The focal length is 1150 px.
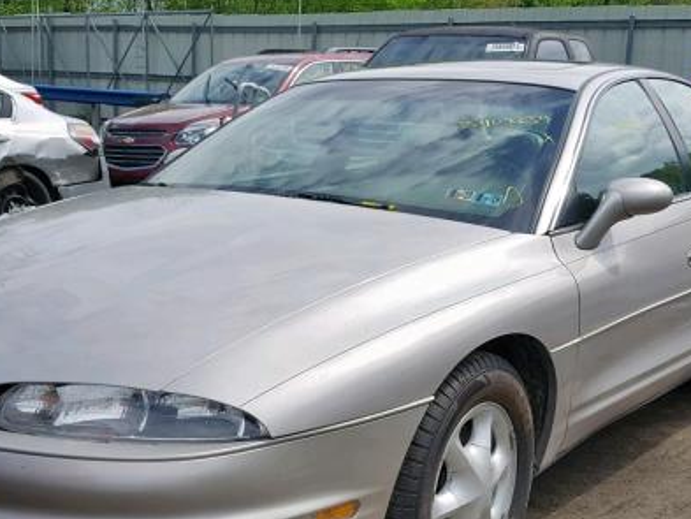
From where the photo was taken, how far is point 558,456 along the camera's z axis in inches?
140

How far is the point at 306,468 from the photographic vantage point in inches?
97.8

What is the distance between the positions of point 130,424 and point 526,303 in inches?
48.7

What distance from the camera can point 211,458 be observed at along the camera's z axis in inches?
93.2

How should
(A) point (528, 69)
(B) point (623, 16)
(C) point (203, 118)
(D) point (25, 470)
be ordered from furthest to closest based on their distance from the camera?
(B) point (623, 16) > (C) point (203, 118) > (A) point (528, 69) > (D) point (25, 470)

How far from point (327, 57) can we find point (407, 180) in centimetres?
945

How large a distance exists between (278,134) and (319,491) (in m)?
1.86

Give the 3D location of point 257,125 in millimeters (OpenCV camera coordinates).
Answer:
(-326, -495, 4266)

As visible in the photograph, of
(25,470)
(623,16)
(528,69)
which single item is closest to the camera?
(25,470)

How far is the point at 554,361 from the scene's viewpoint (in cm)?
331

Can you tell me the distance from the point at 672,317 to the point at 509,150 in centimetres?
88

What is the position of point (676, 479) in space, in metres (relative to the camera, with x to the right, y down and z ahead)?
(1.21, 0.81, 4.23)

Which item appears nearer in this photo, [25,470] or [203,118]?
[25,470]

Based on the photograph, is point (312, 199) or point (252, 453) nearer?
point (252, 453)

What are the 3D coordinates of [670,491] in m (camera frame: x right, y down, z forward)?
(1.16, 0.83, 4.10)

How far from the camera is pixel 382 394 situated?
264 cm

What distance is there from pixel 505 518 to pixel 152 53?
76.9 feet

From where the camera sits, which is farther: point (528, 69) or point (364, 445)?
point (528, 69)

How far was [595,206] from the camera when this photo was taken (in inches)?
144

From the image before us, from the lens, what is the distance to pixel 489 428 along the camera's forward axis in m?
3.09

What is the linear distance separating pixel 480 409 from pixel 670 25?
58.1 ft

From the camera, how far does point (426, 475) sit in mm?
2765

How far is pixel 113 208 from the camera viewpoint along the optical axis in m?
3.68
